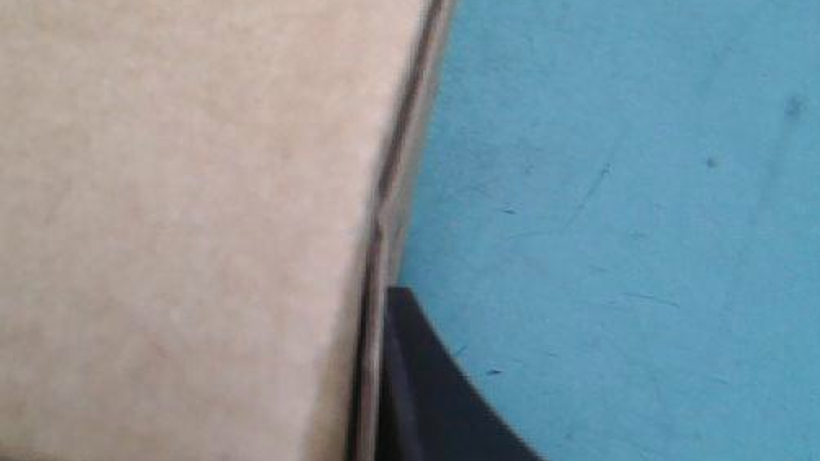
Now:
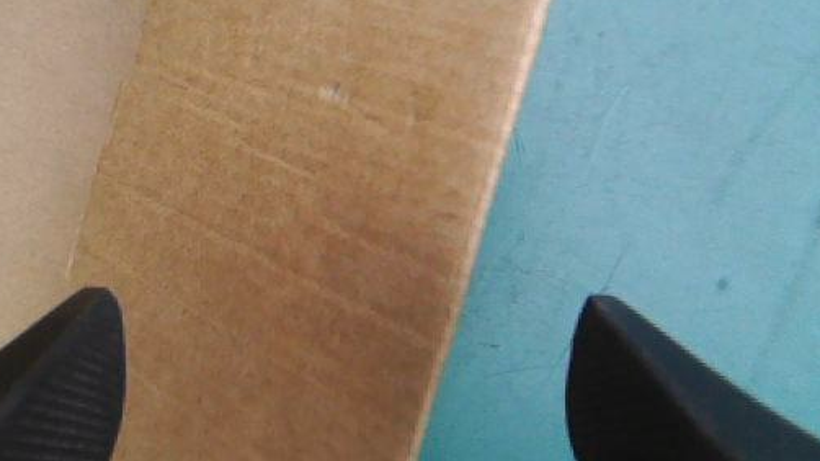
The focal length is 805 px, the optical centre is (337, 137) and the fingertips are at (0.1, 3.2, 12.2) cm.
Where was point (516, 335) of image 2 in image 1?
[530, 203]
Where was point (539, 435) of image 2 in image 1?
[554, 294]
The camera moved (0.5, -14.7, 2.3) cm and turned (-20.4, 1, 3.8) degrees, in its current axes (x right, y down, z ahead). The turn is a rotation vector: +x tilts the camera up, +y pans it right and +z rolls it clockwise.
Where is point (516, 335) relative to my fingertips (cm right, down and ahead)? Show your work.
Match in image 1: (530, 203)
Lens distortion: small
Without the rotation = (530, 203) rotated by (20.4, -1, -3.8) degrees = (516, -102)
Parallax in y = -102 - 335 = -437 px
Pixels from centre = -102 - 137 = -239 px
Depth = (focal length · move down - pixels from centre · move ahead) / parallax = (805 · (-14.7) - (-239) · 2.3) / (-437) = (-11833.5 - (-549.7)) / (-437) = -11283.8 / (-437) = 25.8 cm
Right of the camera = (x - centre x) · depth / focal length = (516 - 337) · 25.8 / 805 = 5.7 cm
Down from the camera = (y - centre y) · depth / focal length = (335 - 137) · 25.8 / 805 = 6.3 cm
From the fingertips = (right, down, depth) - fingertips = (5.7, 6.3, 25.8) - (0.1, 3.2, 12.2) = (5.6, 3.1, 13.6) cm
Between the fingers? no
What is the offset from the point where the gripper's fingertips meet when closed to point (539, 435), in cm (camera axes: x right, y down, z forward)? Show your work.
Match in image 1: (554, 294)
Lens distortion: small
Without the rotation = (554, 294) rotated by (20.4, -1, -3.8) degrees = (539, -10)
Parallax in y = -10 - 435 = -445 px
Pixels from centre = -10 - 137 = -147 px
Depth = (focal length · move down - pixels from centre · move ahead) / parallax = (805 · (-14.7) - (-147) · 2.3) / (-445) = (-11833.5 - (-338.1)) / (-445) = -11495.4 / (-445) = 25.8 cm
Right of the camera = (x - centre x) · depth / focal length = (539 - 337) · 25.8 / 805 = 6.5 cm
Down from the camera = (y - centre y) · depth / focal length = (435 - 137) · 25.8 / 805 = 9.6 cm
From the fingertips = (right, down, depth) - fingertips = (6.5, 9.6, 25.8) - (0.1, 3.2, 12.2) = (6.4, 6.4, 13.6) cm
Between the fingers? no
